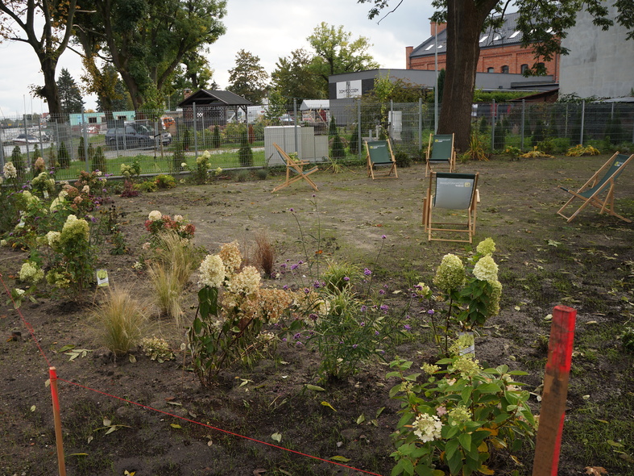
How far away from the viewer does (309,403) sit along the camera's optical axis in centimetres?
326

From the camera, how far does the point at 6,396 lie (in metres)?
3.40

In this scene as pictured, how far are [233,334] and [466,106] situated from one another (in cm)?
1550

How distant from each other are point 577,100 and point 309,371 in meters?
22.3

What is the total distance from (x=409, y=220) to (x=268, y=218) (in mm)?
2299

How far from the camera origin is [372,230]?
25.9 ft

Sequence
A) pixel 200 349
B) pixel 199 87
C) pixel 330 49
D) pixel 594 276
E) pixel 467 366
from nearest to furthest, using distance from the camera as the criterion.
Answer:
pixel 467 366 → pixel 200 349 → pixel 594 276 → pixel 199 87 → pixel 330 49

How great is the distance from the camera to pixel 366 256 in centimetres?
640

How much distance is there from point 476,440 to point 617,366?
1949 mm

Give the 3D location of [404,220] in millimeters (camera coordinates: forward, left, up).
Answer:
(8584, -1377, 272)

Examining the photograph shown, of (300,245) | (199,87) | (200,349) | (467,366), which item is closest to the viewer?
(467,366)

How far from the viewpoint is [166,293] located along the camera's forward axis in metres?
4.66

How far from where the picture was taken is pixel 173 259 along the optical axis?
5.38 m

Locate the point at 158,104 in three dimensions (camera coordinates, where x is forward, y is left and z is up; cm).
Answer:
(2938, 861, 723)

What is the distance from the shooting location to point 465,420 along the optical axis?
2172mm

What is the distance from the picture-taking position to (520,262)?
6.12 meters

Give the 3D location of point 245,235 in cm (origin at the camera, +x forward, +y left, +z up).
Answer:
(764, 101, 4)

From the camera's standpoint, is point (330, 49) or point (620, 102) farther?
point (330, 49)

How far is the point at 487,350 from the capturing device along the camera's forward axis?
3.95 m

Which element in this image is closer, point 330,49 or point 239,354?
point 239,354

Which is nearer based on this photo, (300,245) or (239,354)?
(239,354)

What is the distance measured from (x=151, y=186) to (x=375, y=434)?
11141 mm

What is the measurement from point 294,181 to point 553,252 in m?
7.26
